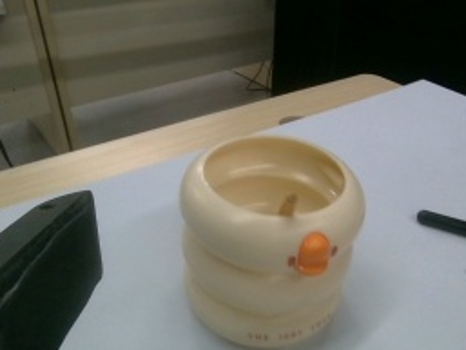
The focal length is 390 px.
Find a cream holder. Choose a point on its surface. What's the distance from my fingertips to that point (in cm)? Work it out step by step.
Where the fingertips would meet: at (277, 205), depth: about 11.4 cm
Cream holder: at (267, 167), depth: about 25.7 cm
Ahead = object depth - fingertip depth = 25.7 - 11.4 = 14.3 cm
Right of the fingertips: about 0.6 cm
Down from the fingertips: about -1.5 cm
Total distance = sqrt(ahead^2 + right^2 + down^2) = sqrt(14.3^2 + 0.6^2 + (-1.5)^2) = 14.4 cm
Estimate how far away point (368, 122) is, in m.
0.489
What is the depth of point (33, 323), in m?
0.065
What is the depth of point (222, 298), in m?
0.213
